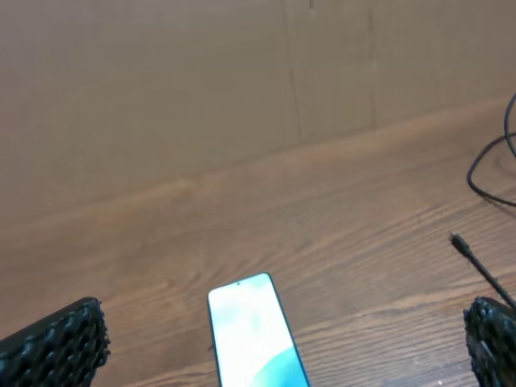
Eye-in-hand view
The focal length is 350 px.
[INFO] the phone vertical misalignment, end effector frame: down 0.204 m
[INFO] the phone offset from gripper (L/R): left 0.017 m
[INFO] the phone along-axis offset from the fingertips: 0.154 m
